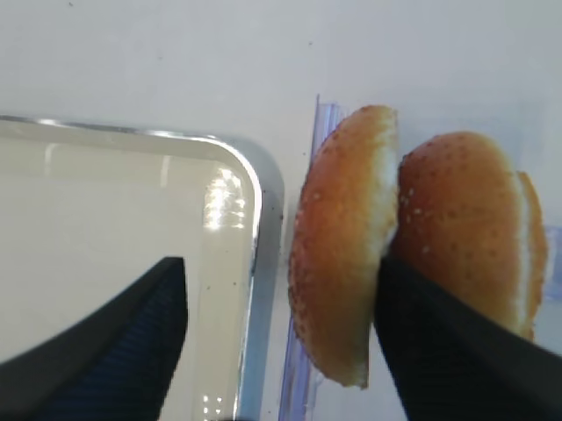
For this image, determine the depth of the tray at (132, 228). Say it as you would aloud.
two hundred twenty-four millimetres

Pixel (547, 141) vs pixel (27, 72): is the first one farther from the camera? Reply YES or NO.
NO

Can you measure the tray at (132, 228) to pixel (508, 195)? Say it as you would aloud.
one hundred seventy-seven millimetres

Let me check the distance from pixel (506, 325) to pixel (326, 295). Say it as you would aloud.
forty-eight millimetres

I need to know: is pixel (546, 377) over 100 millimetres from the camera? Reply YES or NO.
NO

Checking: how far is pixel (546, 212) from my camera right now? Say it as you would aloud.
two hundred millimetres

